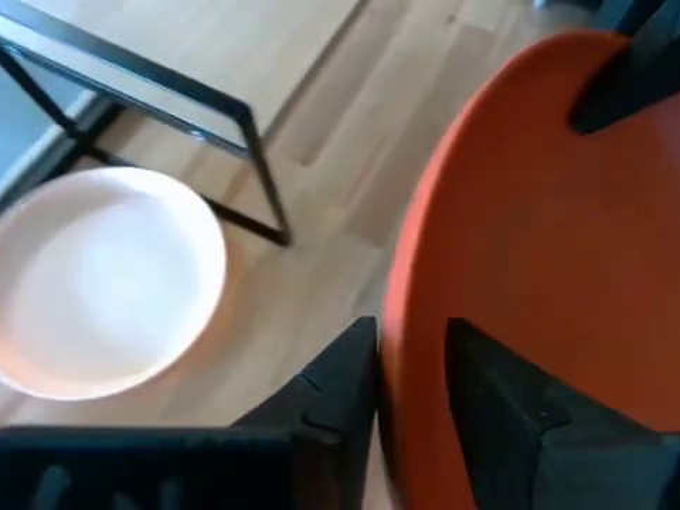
| the off-white plate at x=94, y=276 depth along approach from fingertips | 9.5 inches |
| the off-white plate at x=94, y=276 left/right of gripper | left |
